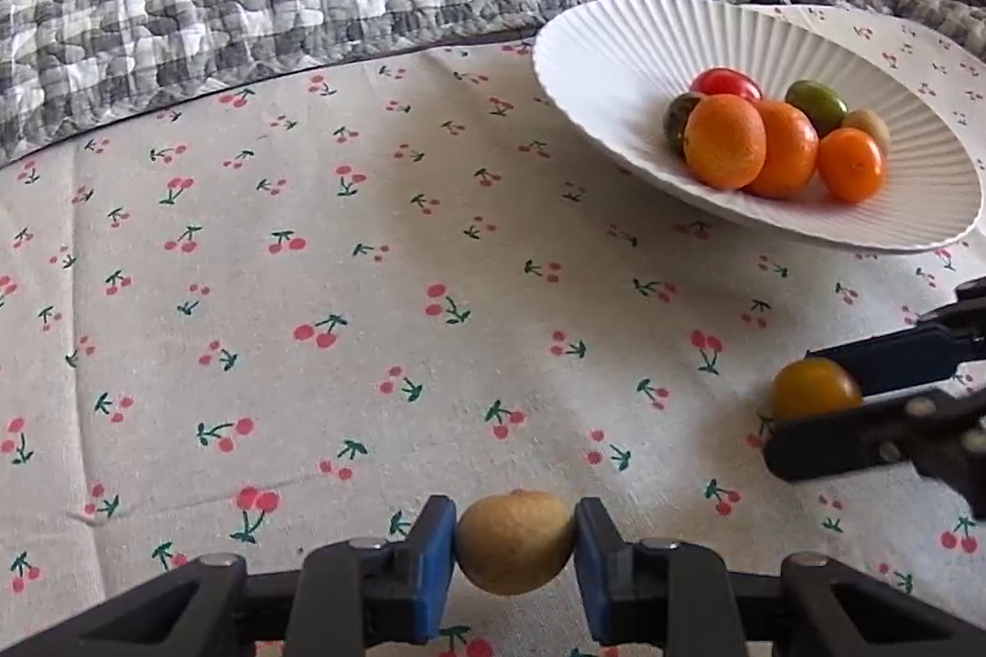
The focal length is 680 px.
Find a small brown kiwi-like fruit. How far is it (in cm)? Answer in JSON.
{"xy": [512, 540], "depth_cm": 13.8}
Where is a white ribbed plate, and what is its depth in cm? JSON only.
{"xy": [613, 61], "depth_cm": 31.0}
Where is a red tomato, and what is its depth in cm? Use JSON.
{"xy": [720, 78], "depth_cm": 29.3}
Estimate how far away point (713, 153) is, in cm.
24.4
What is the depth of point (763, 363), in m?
0.227
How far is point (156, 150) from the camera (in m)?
0.279
